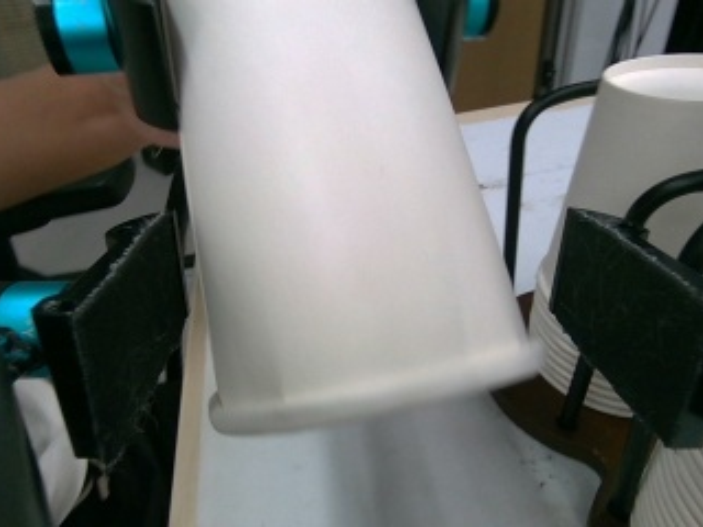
Query: Please tell me the depth of the spot at pixel (49, 249) as seen from the camera. Report lengths in cm. Tell me briefly.
Result: Maybe 148.0 centimetres.
Query: depth of the spot at pixel (563, 60)
Report lengths in cm. Answer in a sentence.
Result: Its depth is about 197.4 centimetres.
Query: Which lies at the greater depth: the spot at pixel (181, 466) or the spot at pixel (102, 361)? Answer in a sentence.
Result: That's the spot at pixel (181, 466).
Query: distance camera the spot at pixel (684, 341)
Report lengths in cm. Tell me briefly.
Result: Somewhere near 7.0 centimetres.
Query: What's the distance to the spot at pixel (51, 203) from the camera position (cm)? Answer in a sentence.
Result: That's 34.6 centimetres.
Query: Please report the distance between the lens and the spot at pixel (91, 240). Report lengths in cm. Answer in a sentence.
Result: It's 150.6 centimetres away.
